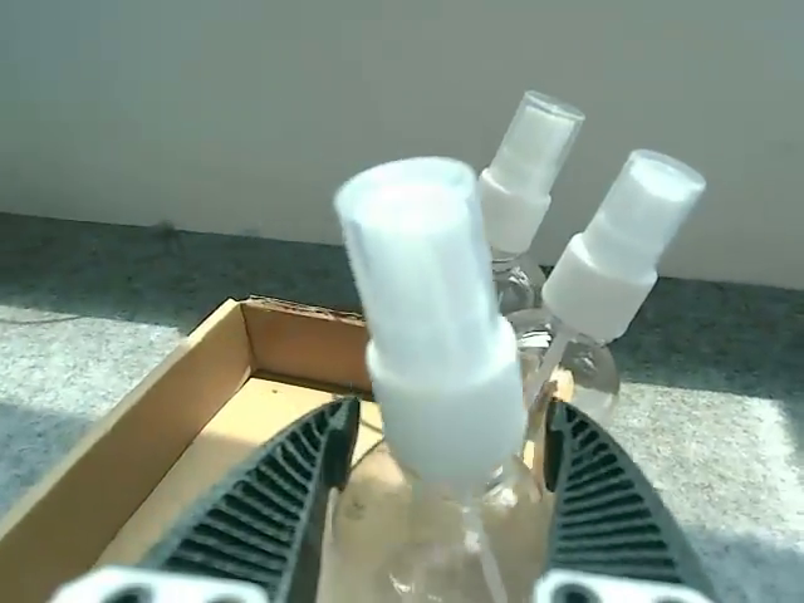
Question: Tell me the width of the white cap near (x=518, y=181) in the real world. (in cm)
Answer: 1.8 centimetres

